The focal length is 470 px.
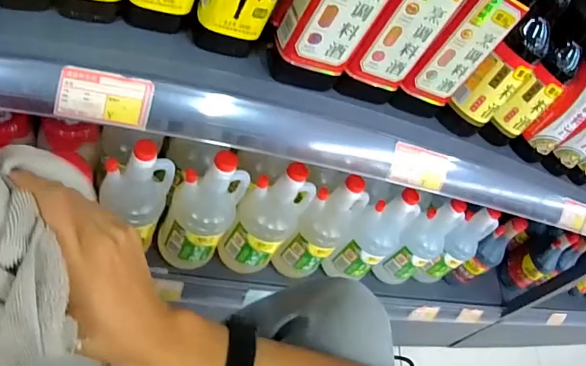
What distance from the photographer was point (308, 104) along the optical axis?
1.371 ft

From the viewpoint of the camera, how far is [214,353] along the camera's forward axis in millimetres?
301

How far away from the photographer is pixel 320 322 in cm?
40.3

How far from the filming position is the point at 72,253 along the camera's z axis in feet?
0.798

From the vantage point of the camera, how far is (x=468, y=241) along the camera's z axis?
80.5 cm

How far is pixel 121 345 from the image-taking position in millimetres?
266

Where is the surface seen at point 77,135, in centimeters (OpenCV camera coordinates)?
(-29.2, -7.1, 58.9)

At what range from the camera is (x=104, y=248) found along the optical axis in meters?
0.262

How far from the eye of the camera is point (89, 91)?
33.5 centimetres

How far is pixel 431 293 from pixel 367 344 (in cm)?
53.1

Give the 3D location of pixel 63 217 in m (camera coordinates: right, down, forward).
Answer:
(-0.129, 0.018, 0.242)

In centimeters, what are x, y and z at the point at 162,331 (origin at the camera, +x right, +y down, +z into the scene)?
(-8.5, 9.7, 28.8)

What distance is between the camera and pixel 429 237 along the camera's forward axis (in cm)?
76.7
